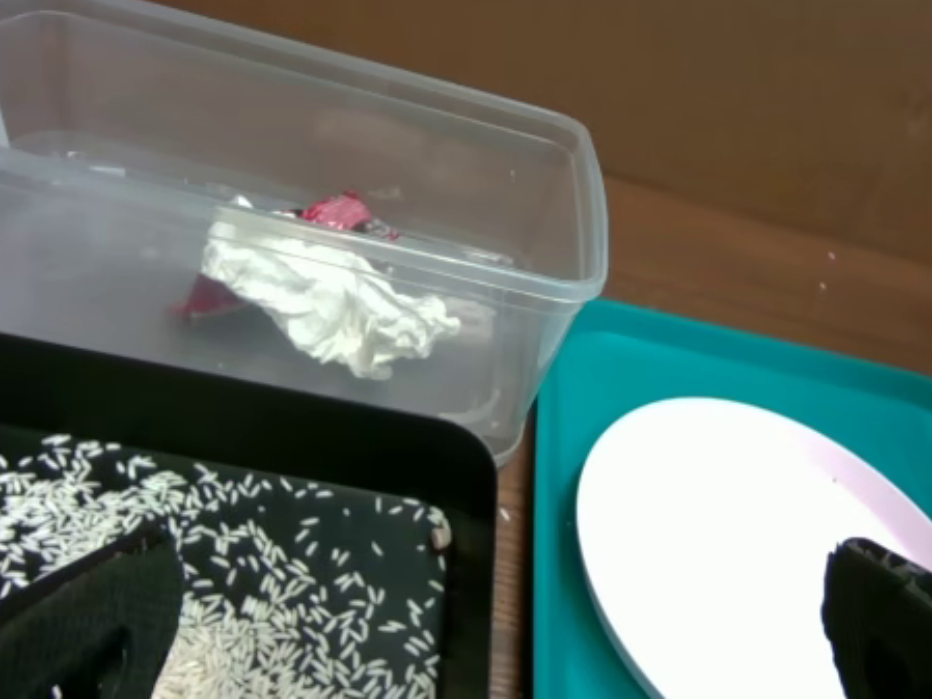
the white tissue distance along gripper axis (centimeters): 17.5
the white tissue offset from gripper (L/R) (centimeters; positive means left): +6.3
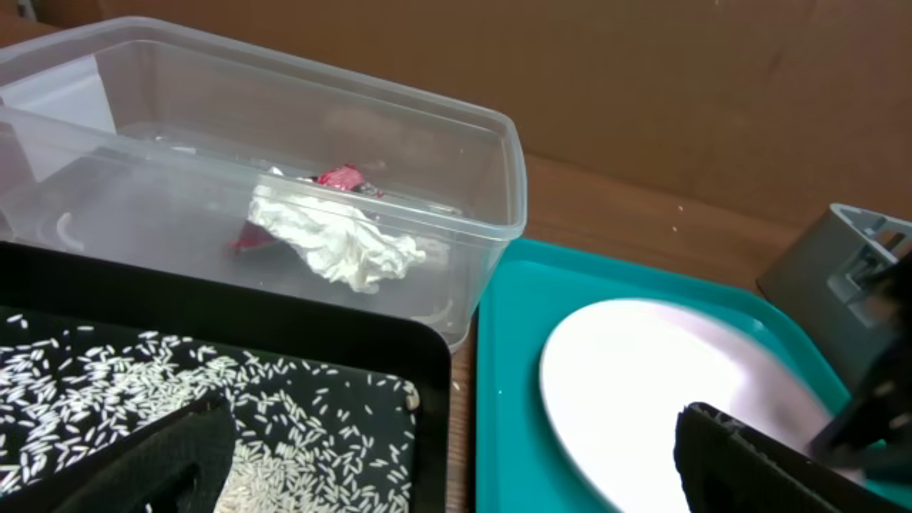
the white tissue distance along gripper axis (centimeters): 17.4
the black tray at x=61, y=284 offset from gripper (L/R) (centimeters; count left as positive): +21.3
